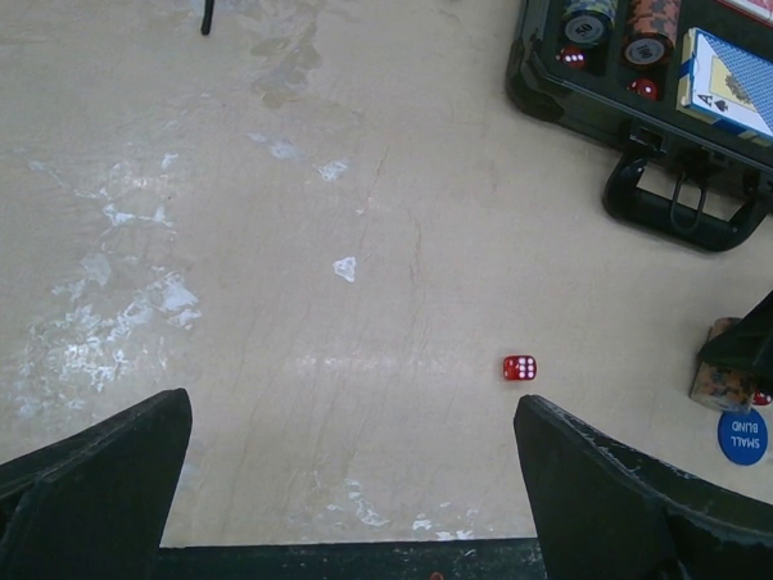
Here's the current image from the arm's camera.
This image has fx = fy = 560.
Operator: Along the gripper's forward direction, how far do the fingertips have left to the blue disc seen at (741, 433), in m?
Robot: 0.145 meters
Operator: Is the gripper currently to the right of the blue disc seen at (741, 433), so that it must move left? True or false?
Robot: False
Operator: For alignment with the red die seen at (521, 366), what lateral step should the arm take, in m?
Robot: Right 0.108 meters
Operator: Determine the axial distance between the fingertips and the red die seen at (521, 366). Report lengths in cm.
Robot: 15.1 centimeters
